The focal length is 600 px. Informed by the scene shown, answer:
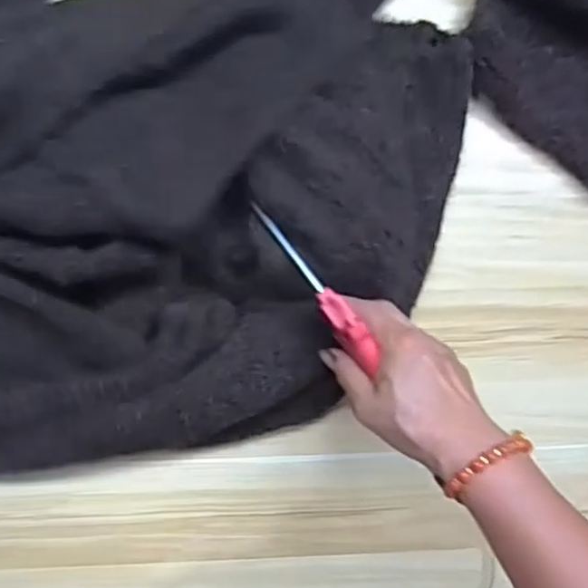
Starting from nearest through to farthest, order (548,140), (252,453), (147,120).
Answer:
(147,120) → (252,453) → (548,140)

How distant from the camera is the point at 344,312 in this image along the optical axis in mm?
425

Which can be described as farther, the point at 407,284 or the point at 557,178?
the point at 557,178

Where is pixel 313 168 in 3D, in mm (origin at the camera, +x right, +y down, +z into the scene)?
(7, -85, 445)

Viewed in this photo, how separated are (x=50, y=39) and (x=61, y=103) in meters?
0.042

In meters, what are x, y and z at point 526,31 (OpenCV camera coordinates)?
(0.166, -0.194, 0.532)

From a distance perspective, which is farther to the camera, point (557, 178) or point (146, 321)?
point (557, 178)

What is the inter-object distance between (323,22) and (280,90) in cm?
5.1

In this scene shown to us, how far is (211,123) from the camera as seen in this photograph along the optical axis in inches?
16.46

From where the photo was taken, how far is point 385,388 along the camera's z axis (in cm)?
40.6

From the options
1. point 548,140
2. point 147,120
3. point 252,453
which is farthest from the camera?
point 548,140

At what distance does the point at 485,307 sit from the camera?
0.544 meters

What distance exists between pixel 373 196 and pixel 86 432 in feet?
0.898

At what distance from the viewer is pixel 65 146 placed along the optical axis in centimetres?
38.8

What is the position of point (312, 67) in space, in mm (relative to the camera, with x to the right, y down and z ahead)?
(5, -151, 443)

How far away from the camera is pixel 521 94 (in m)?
0.535

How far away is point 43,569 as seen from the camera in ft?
1.461

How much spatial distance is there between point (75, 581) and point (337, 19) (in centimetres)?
47.3

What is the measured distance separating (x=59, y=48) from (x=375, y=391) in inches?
12.11

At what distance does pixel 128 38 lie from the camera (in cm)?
40.5

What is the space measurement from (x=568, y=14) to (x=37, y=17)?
1.302ft

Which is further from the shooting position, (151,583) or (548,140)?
(548,140)

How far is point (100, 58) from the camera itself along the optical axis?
0.396m
